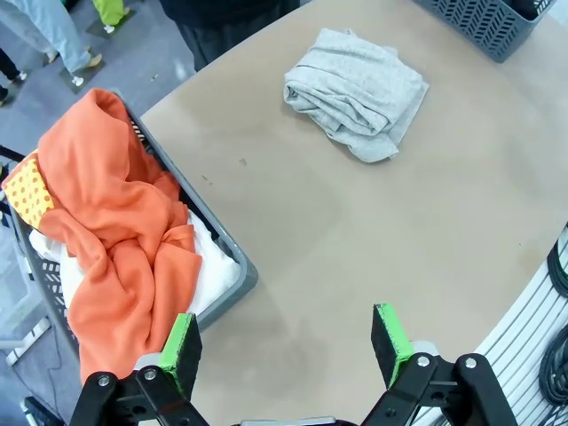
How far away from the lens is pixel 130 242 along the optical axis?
0.969 feet

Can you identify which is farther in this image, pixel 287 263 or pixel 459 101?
pixel 459 101

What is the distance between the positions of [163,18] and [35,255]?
6.589 feet

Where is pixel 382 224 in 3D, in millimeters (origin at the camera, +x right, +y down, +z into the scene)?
(127, 14, 401)

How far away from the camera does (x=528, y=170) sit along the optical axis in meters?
0.396

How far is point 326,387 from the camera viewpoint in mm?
357

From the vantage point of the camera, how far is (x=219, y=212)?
1.396ft

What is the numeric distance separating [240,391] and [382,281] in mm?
229

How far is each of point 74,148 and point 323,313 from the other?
337 mm

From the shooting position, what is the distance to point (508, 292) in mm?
358

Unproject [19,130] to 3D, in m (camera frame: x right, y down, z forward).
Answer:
(-1.888, -0.594, 1.670)

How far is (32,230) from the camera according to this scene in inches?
12.69

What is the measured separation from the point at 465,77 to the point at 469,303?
36.1cm

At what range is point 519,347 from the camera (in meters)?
0.455

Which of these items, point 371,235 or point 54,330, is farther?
point 54,330

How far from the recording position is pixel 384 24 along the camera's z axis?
1.585ft

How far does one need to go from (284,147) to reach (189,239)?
202 millimetres

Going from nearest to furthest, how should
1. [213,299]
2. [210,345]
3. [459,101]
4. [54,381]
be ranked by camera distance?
[213,299]
[210,345]
[459,101]
[54,381]

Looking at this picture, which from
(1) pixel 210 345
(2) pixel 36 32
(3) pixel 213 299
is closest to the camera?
(3) pixel 213 299

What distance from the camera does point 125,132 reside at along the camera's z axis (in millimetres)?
286

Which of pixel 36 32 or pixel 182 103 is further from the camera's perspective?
pixel 36 32

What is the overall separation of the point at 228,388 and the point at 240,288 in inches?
6.21

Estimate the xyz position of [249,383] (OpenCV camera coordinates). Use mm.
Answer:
(-43, 216, 367)
